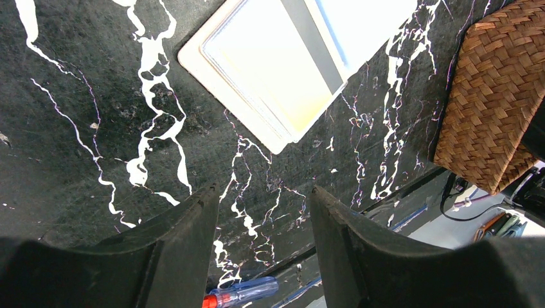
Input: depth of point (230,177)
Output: ~21.0cm
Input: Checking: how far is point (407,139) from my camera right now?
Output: ~31.4cm
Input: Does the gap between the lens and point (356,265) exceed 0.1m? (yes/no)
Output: no
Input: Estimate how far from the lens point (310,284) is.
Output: ~38.6cm
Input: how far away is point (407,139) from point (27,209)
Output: ~33.6cm
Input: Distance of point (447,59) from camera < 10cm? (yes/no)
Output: no
